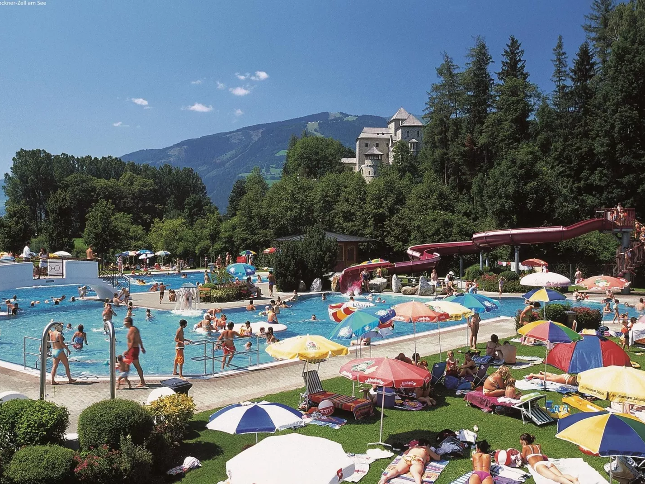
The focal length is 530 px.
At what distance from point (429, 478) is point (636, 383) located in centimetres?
376

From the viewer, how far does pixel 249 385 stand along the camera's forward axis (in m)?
13.9

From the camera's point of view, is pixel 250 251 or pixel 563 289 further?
pixel 250 251

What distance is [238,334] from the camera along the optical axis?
1878 centimetres

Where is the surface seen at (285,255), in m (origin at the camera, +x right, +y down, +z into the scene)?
(-2.39, 0.87, 34.76)

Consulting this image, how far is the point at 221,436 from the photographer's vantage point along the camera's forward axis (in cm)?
1034

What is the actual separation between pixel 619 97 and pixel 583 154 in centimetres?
621

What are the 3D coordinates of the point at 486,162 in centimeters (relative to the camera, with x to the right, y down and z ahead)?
(1901, -921, 6145)

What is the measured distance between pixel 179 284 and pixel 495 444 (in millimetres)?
36934

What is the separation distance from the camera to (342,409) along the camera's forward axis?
37.7 ft

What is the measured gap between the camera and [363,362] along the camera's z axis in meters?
10.7

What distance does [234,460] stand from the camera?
6362mm

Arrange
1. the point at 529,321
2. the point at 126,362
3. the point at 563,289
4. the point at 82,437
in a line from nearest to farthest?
the point at 82,437 < the point at 126,362 < the point at 529,321 < the point at 563,289

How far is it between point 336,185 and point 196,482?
50.3 metres

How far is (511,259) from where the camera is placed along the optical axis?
44.9 metres

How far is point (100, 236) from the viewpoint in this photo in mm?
54005

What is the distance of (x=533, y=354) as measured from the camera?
17.4 m

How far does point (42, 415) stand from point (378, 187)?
46.9 meters

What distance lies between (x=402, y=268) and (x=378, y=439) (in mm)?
28106

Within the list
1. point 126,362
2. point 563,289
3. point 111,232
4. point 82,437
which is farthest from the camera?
point 111,232

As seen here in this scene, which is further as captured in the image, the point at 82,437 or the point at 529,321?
the point at 529,321

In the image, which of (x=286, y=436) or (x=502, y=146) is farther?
(x=502, y=146)

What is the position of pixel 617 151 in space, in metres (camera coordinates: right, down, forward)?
(27.17, -8.34, 48.63)
